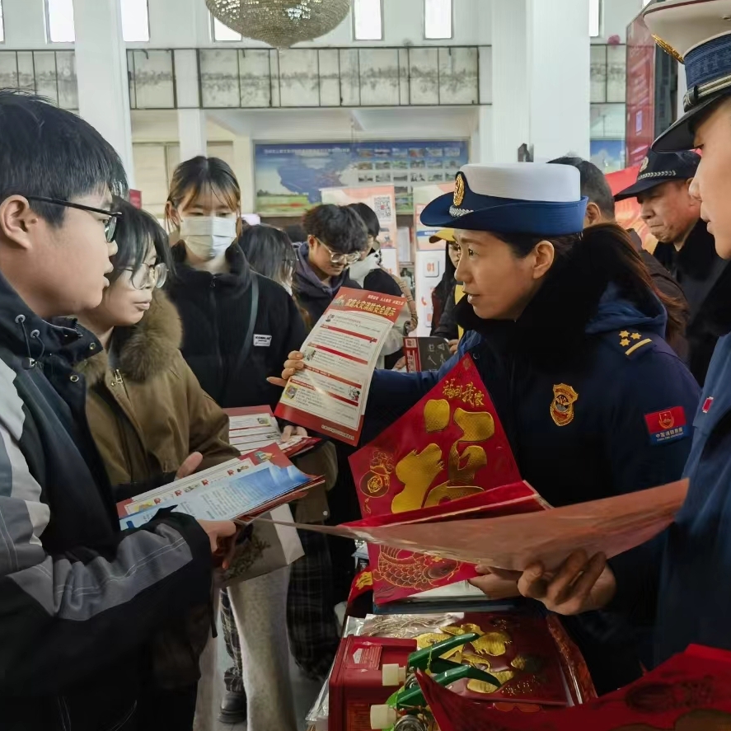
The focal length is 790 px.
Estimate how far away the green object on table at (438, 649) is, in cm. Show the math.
Edge pixels: (407, 664), (479, 636)
True size ~ 11.2 cm
Size in pixels = sqrt((479 - 407)**2 + (664 - 636)**2) = 77 px
Depth = focal length * true size / size in pixels = 790 * 11.2 / 77 = 114.9 cm
